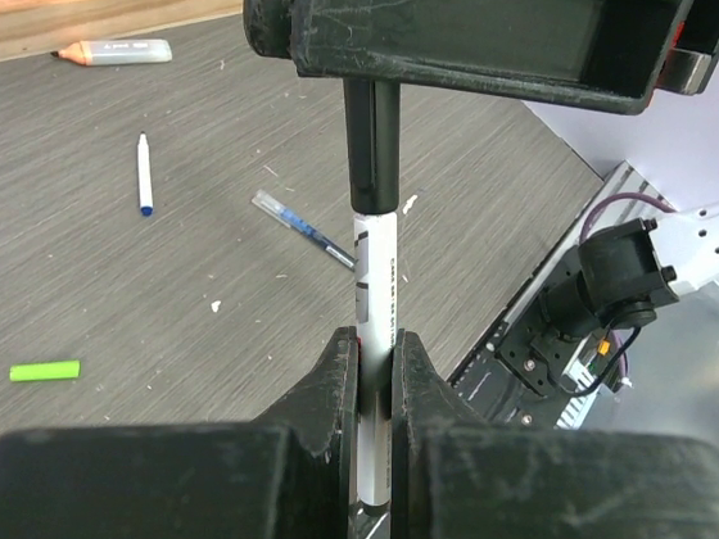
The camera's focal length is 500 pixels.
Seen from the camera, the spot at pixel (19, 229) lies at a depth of 40 centimeters.
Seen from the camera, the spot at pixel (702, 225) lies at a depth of 39 centimeters.
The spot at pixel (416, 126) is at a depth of 60 centimeters.
